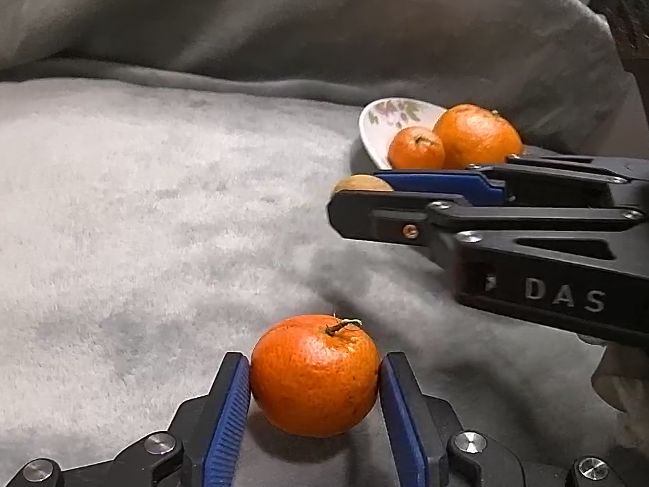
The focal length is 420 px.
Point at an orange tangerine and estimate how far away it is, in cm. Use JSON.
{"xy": [315, 376], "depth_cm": 10.9}
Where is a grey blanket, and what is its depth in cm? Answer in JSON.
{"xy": [52, 246], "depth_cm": 16.1}
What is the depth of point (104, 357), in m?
0.14
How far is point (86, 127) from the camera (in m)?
0.22
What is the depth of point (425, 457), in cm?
7.4
